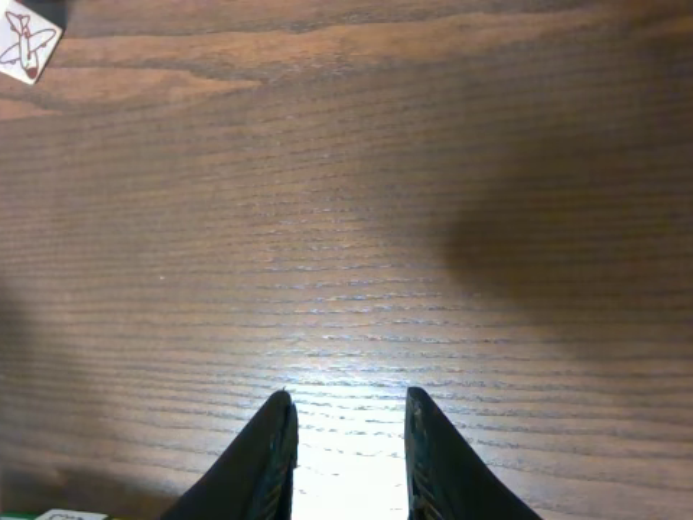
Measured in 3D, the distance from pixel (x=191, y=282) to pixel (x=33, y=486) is 0.124 metres.
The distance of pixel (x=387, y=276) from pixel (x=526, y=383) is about 0.061 metres.
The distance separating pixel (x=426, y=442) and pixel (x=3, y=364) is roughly 0.230 metres.
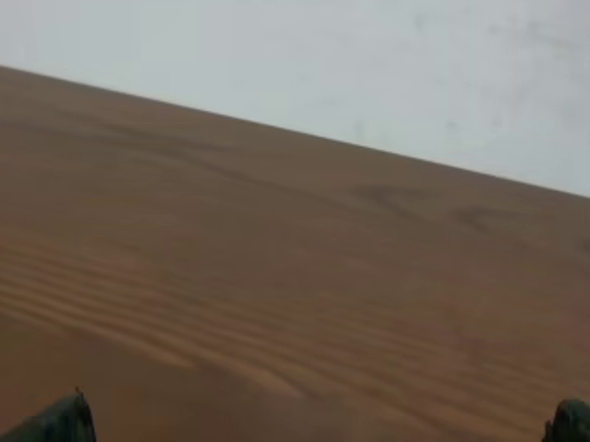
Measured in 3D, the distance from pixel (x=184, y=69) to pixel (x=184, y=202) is 0.210 metres.
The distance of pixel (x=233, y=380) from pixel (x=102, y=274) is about 0.120 metres.
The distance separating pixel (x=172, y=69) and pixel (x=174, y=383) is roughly 0.399 metres.
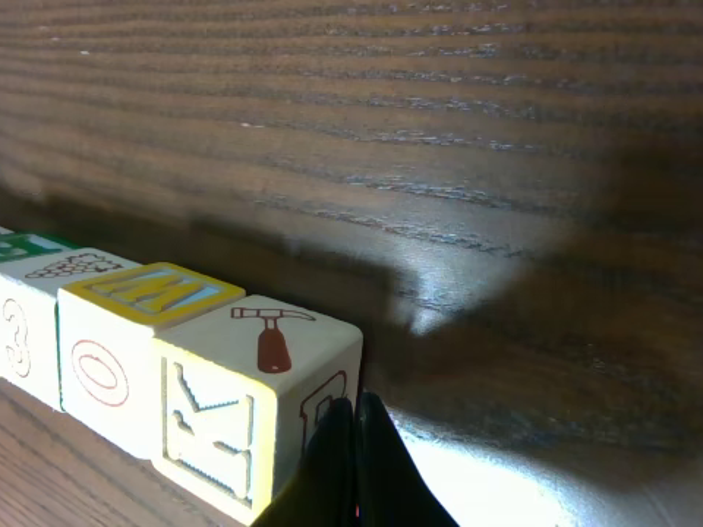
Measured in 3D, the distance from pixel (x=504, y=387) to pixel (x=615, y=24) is 0.064 metres.
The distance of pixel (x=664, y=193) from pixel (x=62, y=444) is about 0.198 metres.
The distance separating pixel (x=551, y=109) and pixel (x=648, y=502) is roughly 0.070 metres.
